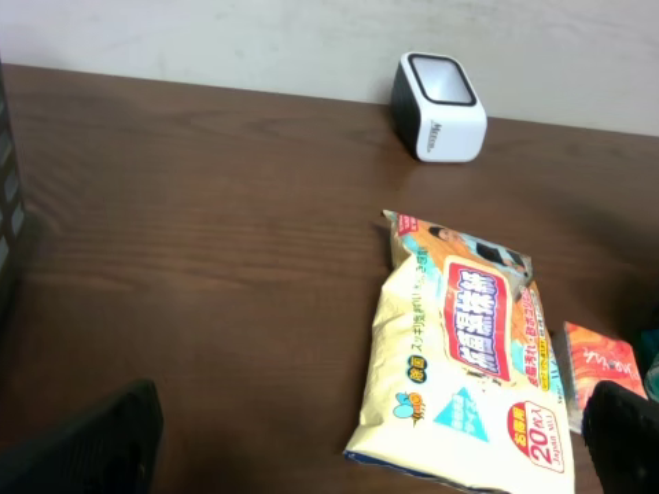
farther target (the point at (463,292), the point at (175,190)):
point at (175,190)
the point at (70,206) camera depth (meters):
0.35
farther one between the point at (225,28) and the point at (6,287):
point at (225,28)
closest between the point at (575,37) and the point at (191,384):
point at (191,384)
range the point at (225,28) to the point at (6,287) (meters):
0.38
